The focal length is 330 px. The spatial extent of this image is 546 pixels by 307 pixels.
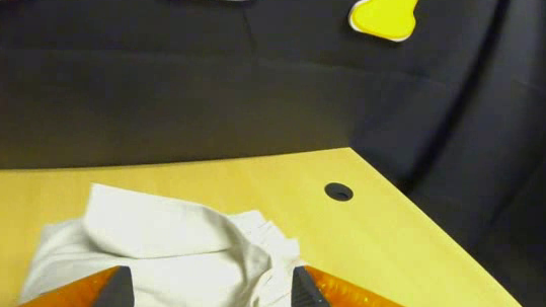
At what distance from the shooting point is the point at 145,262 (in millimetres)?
280

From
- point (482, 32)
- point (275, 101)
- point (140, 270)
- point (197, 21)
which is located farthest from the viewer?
point (482, 32)

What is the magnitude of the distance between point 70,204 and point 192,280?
235mm

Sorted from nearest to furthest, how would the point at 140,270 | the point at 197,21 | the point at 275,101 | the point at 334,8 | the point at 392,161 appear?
1. the point at 140,270
2. the point at 197,21
3. the point at 334,8
4. the point at 275,101
5. the point at 392,161

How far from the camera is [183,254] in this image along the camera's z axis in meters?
0.296

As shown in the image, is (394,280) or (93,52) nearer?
(93,52)

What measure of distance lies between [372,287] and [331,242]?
10.3 centimetres

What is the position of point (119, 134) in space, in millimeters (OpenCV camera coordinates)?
(-209, -28, 405)

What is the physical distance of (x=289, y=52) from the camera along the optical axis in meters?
0.429

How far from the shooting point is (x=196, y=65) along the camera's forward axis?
37.5 cm

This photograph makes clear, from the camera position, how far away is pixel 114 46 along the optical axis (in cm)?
30.3

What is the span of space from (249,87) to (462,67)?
539 millimetres

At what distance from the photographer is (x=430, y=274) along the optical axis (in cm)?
44.8

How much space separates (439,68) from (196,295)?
648mm

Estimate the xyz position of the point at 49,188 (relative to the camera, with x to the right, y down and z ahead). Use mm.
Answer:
(-323, 67, 390)

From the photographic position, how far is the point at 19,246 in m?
0.298

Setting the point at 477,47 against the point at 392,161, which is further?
the point at 392,161

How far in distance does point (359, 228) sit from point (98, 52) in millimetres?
480

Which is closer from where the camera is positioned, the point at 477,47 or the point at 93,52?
the point at 93,52

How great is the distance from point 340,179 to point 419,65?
30.2 cm

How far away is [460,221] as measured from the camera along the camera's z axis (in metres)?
0.767

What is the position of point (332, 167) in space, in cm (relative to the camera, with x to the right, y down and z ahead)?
(12.4, 3.4, 65.8)

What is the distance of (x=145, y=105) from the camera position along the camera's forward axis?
15.22 inches
